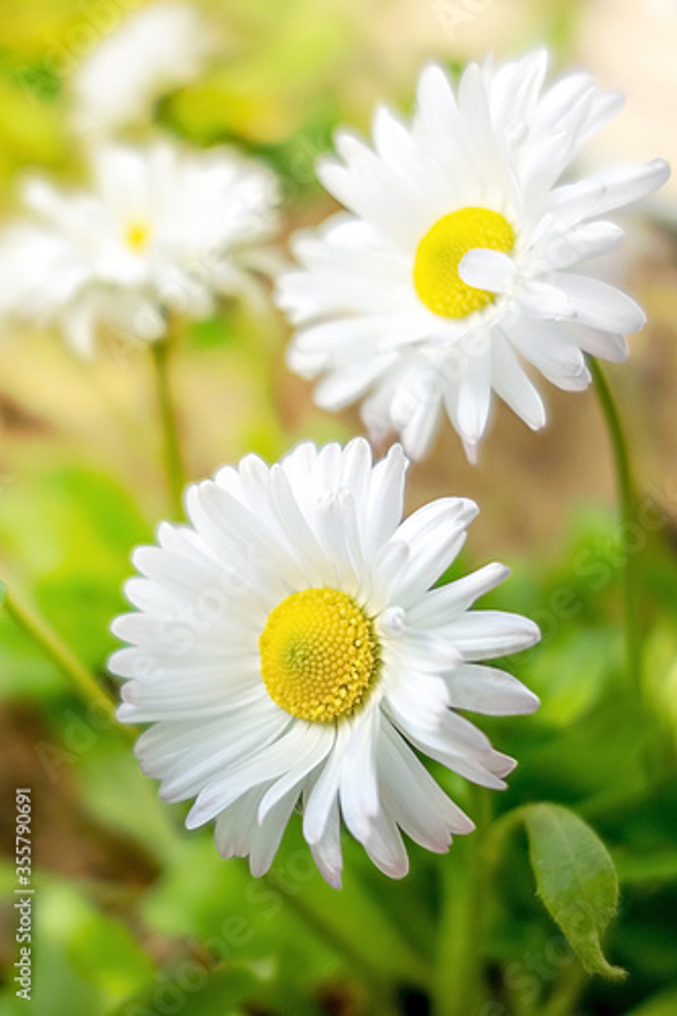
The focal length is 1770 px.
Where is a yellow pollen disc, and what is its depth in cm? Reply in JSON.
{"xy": [318, 655], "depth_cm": 16.2}
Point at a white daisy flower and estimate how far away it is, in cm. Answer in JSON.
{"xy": [318, 659], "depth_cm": 16.2}
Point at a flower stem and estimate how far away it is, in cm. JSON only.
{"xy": [627, 525], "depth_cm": 19.3}
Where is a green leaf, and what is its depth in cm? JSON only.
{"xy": [574, 880], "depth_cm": 16.4}
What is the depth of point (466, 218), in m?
0.18
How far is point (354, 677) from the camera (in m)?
0.16
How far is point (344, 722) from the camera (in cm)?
16.4
